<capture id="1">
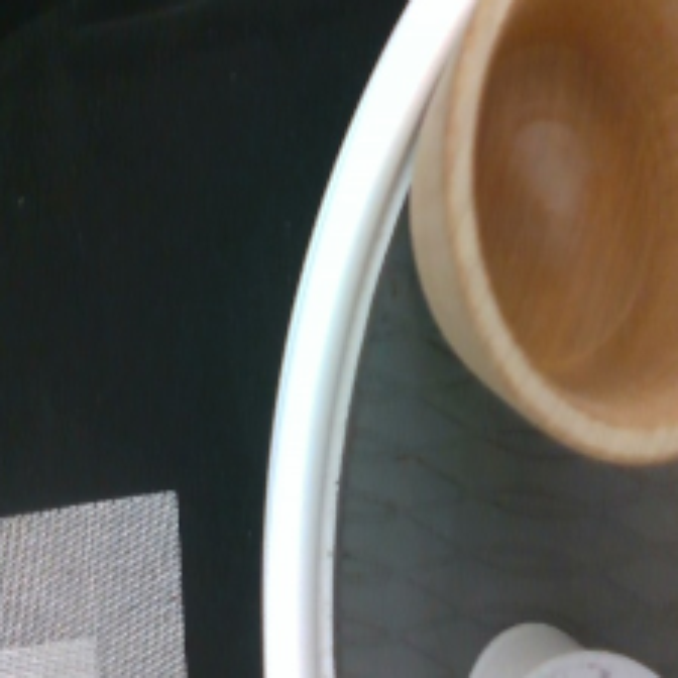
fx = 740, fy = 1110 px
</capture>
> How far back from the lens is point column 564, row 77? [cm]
16.2
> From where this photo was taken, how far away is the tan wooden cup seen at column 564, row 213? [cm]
16.8
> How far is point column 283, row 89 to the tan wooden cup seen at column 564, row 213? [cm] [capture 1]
22.4
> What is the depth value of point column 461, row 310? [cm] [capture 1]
11.9
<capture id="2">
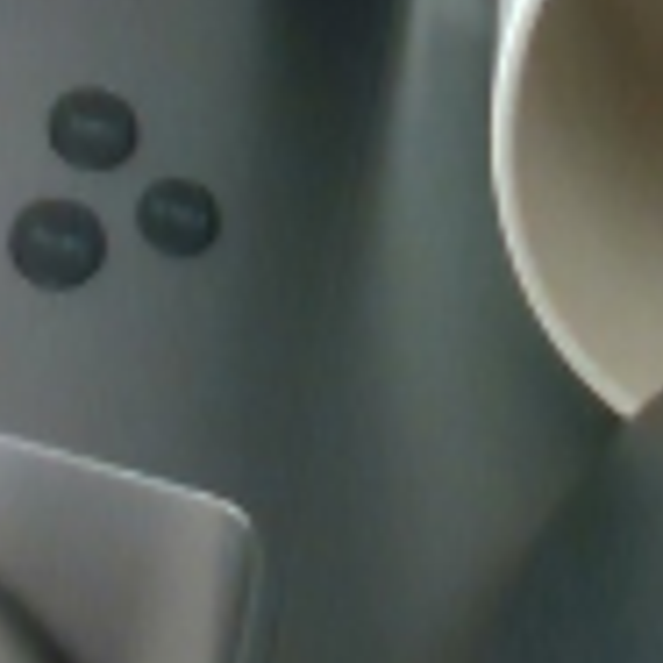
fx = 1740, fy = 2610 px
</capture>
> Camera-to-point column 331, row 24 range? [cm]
36.1
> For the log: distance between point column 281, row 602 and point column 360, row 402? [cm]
3.3
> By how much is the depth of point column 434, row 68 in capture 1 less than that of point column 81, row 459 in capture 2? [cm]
12.2
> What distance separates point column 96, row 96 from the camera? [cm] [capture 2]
34.3
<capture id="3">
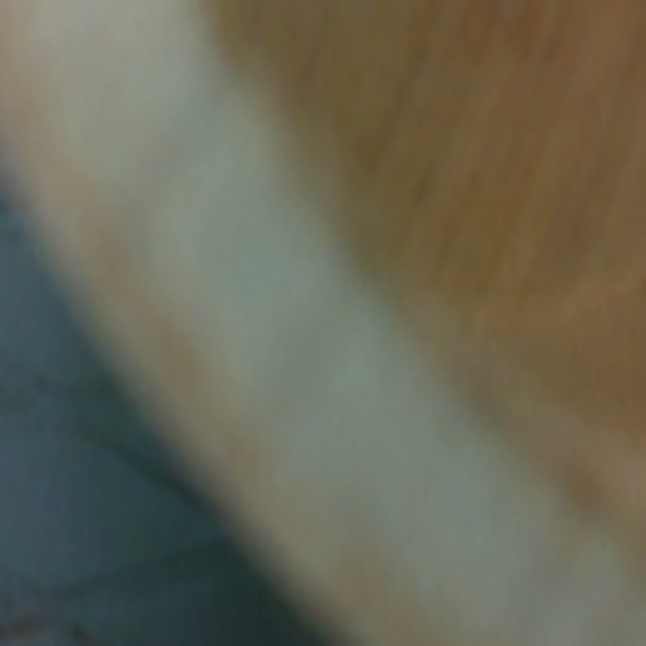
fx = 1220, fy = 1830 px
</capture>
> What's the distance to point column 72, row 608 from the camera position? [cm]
9.3
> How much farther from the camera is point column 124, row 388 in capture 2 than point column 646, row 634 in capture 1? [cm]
11.9
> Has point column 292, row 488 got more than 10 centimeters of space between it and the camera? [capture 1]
Yes
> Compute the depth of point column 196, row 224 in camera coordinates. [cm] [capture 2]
32.7
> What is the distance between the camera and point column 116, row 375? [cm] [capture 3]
9.3
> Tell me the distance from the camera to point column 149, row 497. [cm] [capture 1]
36.6
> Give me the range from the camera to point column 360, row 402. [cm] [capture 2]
30.8
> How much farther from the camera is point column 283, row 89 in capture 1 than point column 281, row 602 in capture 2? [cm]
8.0
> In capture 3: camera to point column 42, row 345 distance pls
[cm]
9.3
